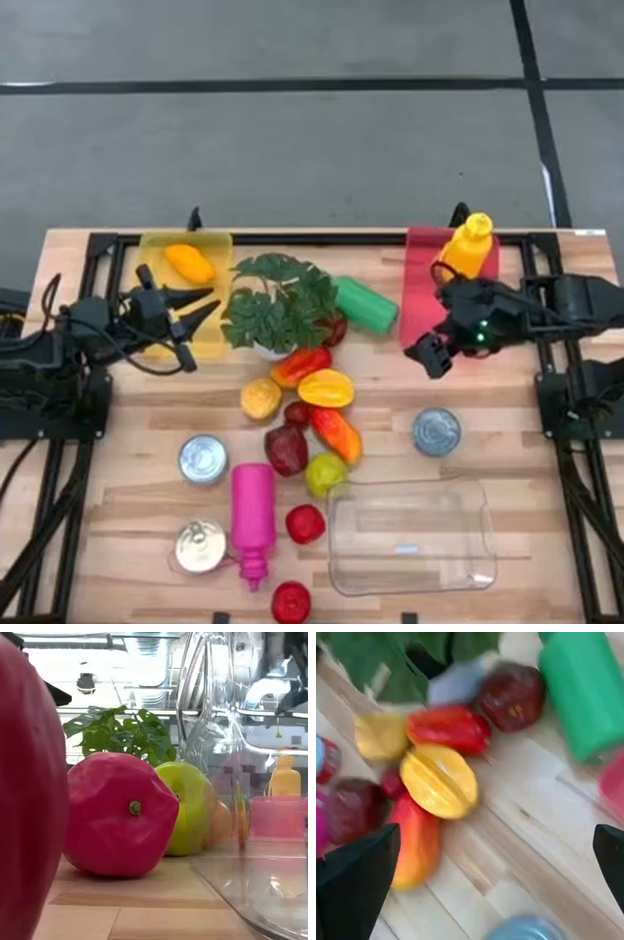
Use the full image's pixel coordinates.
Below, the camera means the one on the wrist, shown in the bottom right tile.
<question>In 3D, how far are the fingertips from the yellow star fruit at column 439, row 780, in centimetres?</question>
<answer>~20.5 cm</answer>
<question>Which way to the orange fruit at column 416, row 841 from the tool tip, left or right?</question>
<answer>left</answer>
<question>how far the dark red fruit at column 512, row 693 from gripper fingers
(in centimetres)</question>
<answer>~22.4 cm</answer>
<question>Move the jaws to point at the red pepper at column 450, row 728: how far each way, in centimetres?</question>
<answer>3.6 cm left, 0.5 cm up</answer>
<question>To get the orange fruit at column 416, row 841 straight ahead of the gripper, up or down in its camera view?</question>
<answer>down</answer>
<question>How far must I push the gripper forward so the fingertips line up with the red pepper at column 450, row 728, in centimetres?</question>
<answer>~23.6 cm</answer>
